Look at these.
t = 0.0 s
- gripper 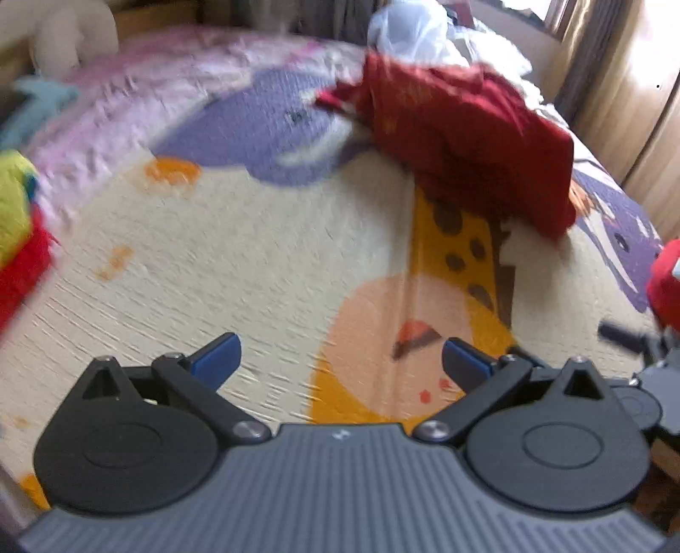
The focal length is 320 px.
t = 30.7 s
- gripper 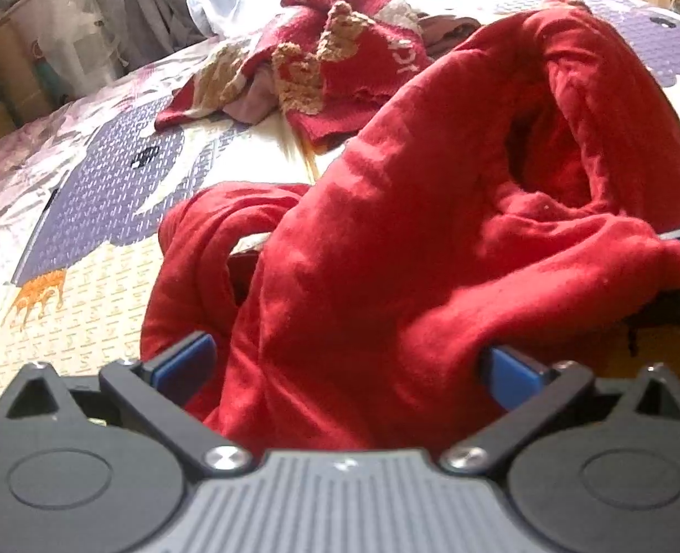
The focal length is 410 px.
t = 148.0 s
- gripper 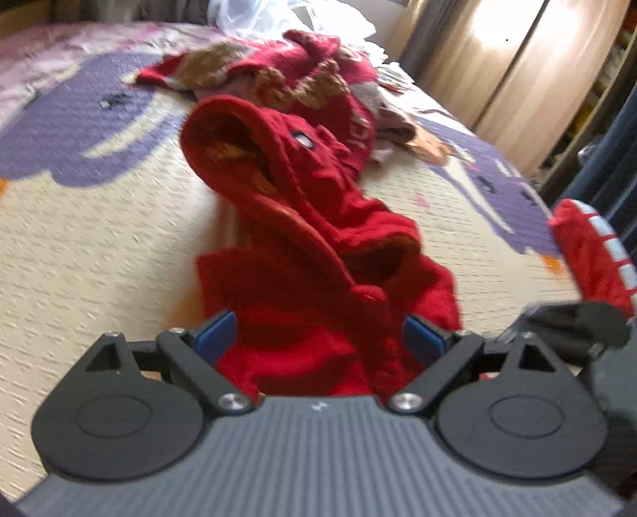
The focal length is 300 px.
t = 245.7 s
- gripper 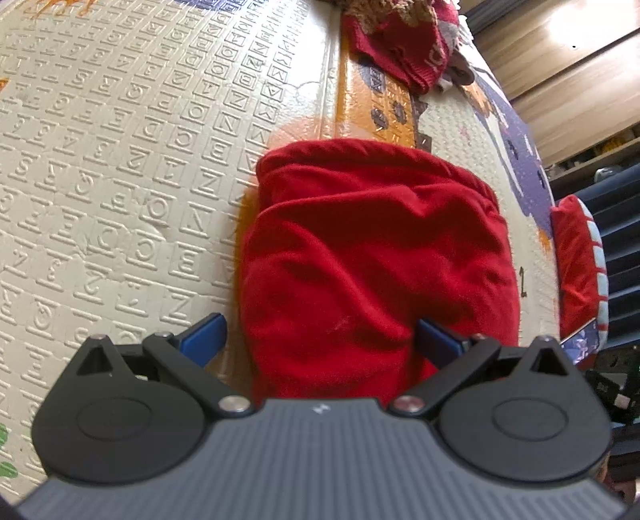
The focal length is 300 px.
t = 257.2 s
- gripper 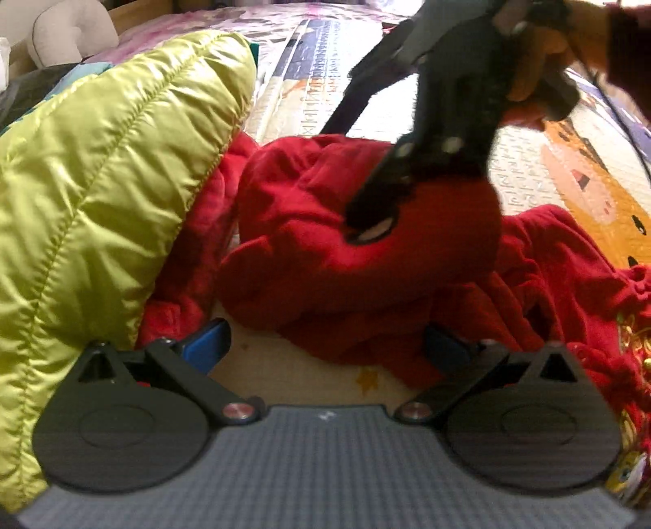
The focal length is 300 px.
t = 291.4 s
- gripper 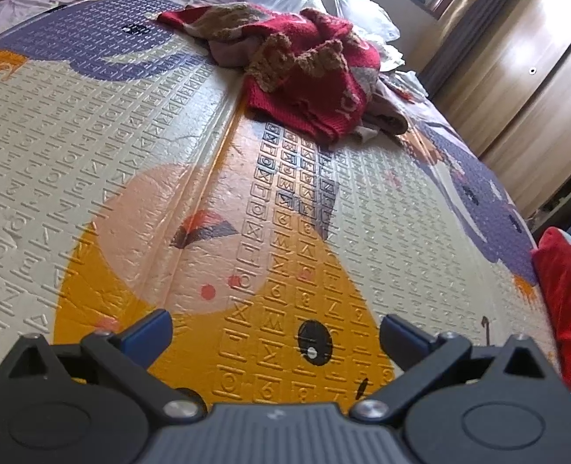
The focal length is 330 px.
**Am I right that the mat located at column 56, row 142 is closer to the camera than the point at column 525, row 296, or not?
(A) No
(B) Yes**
B

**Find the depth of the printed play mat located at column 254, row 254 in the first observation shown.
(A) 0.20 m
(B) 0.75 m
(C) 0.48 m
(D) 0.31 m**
D

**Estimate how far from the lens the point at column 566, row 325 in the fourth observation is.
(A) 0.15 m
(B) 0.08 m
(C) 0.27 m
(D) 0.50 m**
D

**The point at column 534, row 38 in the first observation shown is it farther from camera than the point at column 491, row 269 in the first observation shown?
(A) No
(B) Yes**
B

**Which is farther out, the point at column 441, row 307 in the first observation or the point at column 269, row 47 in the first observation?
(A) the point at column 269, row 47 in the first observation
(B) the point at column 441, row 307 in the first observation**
A

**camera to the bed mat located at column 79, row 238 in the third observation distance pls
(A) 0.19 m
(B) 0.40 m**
A

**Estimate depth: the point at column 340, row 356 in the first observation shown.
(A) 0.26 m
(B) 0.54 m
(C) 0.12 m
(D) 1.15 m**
A

